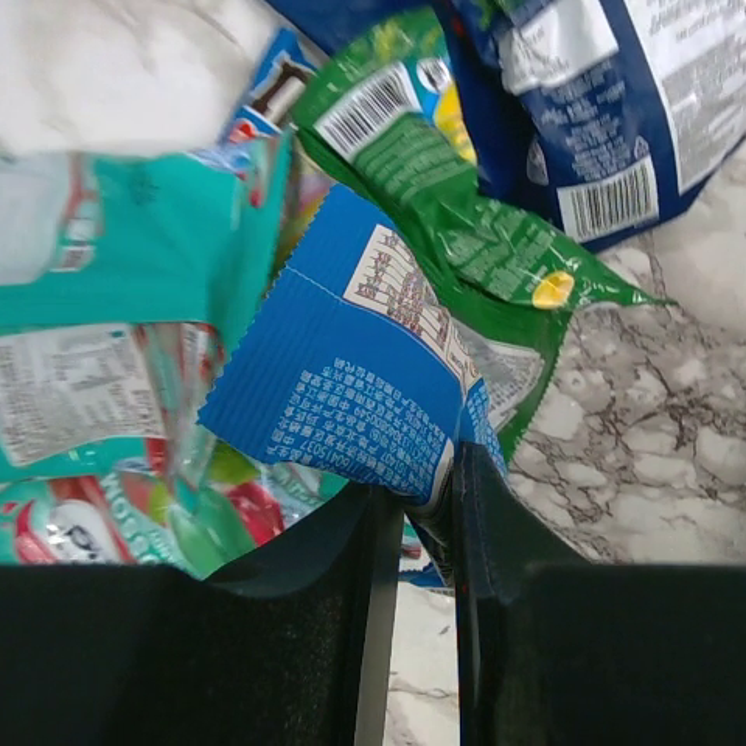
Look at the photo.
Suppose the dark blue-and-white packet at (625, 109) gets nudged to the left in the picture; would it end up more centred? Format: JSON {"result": "yes"}
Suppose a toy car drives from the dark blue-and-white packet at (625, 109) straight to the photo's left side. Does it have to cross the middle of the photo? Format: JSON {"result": "yes"}
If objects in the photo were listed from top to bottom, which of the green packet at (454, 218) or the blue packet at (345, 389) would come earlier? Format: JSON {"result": "the green packet"}
